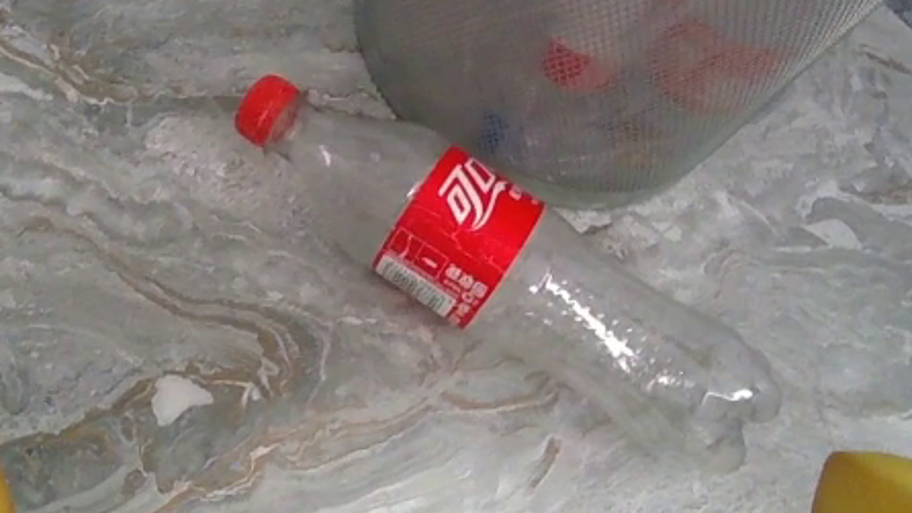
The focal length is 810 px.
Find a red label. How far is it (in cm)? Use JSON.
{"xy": [457, 238], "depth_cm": 30.5}
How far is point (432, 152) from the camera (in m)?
0.320
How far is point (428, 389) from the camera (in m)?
0.329
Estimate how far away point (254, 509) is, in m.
0.285
